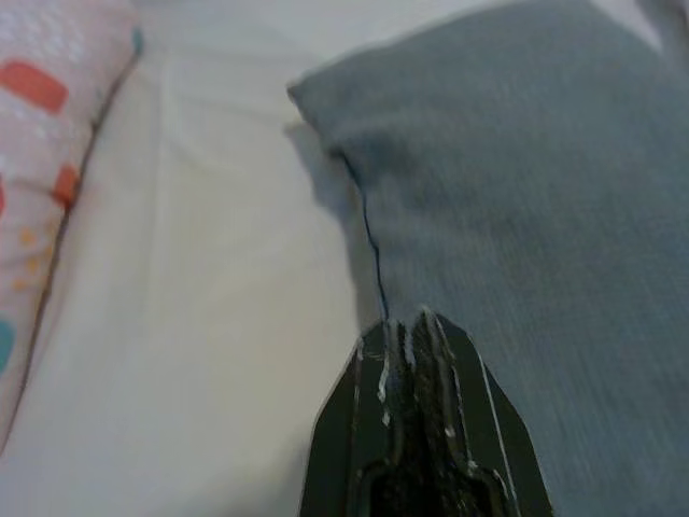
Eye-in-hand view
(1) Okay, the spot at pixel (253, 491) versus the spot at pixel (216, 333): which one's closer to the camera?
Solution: spot at pixel (253, 491)
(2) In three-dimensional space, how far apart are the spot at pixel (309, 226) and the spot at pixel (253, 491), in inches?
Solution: 8.1
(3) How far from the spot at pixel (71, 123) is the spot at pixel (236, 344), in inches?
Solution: 12.5
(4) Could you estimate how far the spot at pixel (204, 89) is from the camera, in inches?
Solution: 21.2
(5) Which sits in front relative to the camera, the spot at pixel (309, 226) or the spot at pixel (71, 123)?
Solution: spot at pixel (309, 226)
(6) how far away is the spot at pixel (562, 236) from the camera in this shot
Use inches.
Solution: 8.0
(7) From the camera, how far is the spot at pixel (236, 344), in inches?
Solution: 13.0
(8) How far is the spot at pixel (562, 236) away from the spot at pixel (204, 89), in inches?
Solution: 18.8
